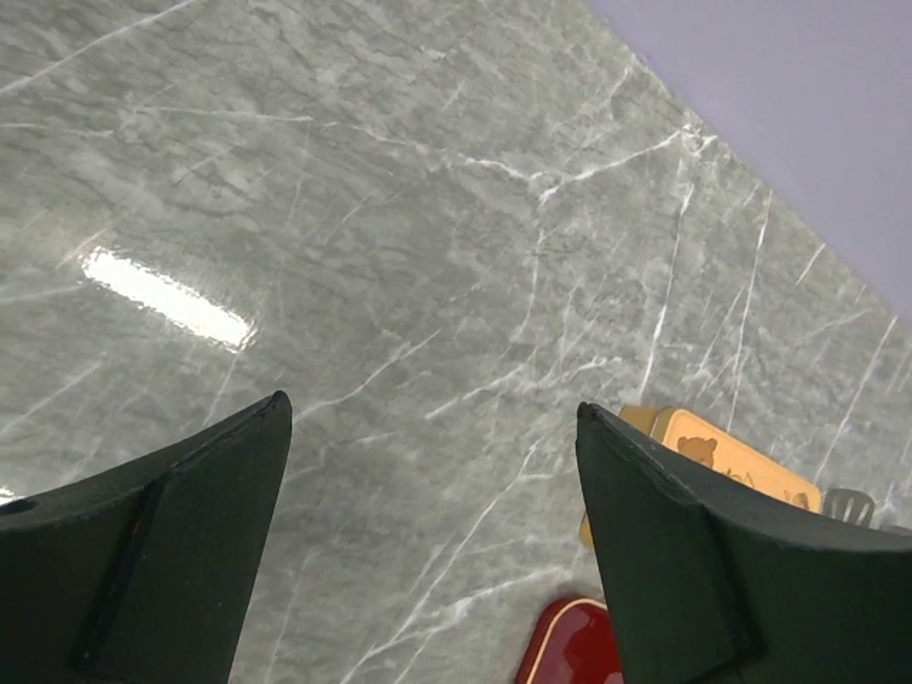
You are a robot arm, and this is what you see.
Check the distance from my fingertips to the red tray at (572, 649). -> 33.9 cm
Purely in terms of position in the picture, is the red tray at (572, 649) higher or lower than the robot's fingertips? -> lower
